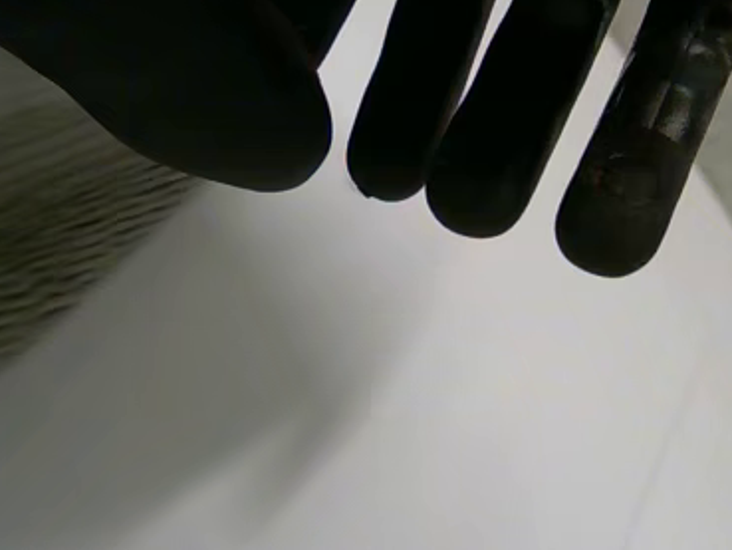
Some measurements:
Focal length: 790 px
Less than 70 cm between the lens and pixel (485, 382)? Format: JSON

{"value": true}

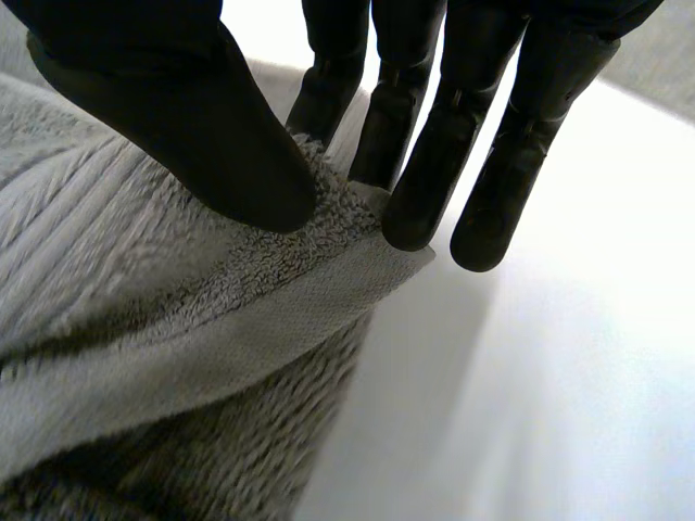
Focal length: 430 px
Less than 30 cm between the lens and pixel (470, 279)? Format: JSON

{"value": true}

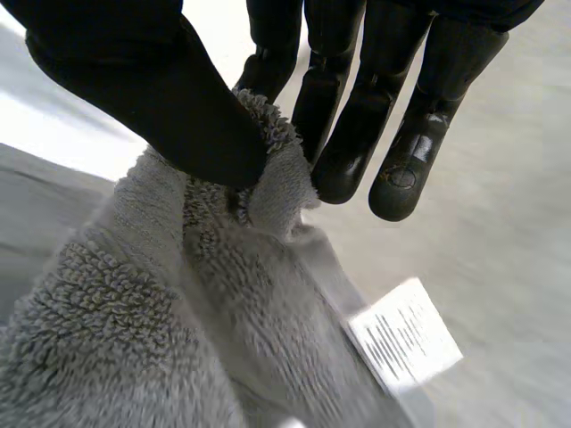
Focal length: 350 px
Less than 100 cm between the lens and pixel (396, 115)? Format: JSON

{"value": true}

